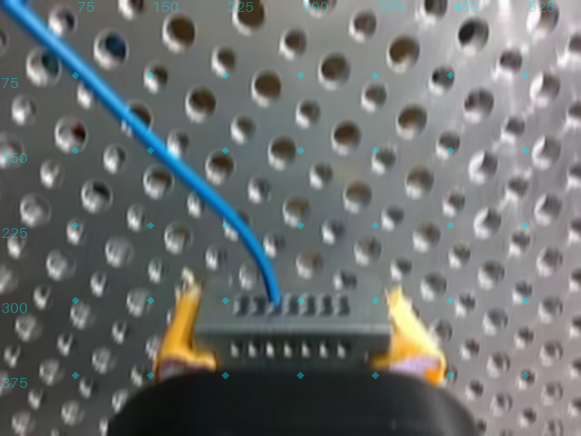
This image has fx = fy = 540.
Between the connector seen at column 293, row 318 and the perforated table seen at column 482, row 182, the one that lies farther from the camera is the perforated table.
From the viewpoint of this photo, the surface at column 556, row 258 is 194 mm away.
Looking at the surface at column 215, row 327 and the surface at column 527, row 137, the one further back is the surface at column 527, row 137.
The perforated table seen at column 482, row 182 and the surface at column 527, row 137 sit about 19 mm from each other.
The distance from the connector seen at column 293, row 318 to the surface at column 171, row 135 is 79 mm.
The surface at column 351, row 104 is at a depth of 165 mm.
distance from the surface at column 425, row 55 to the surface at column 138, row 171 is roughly 92 mm
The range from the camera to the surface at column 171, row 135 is 165 mm.
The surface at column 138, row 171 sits 169 mm from the camera.
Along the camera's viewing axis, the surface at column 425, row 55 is 161 mm out.
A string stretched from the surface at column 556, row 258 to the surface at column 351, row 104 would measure 94 mm.
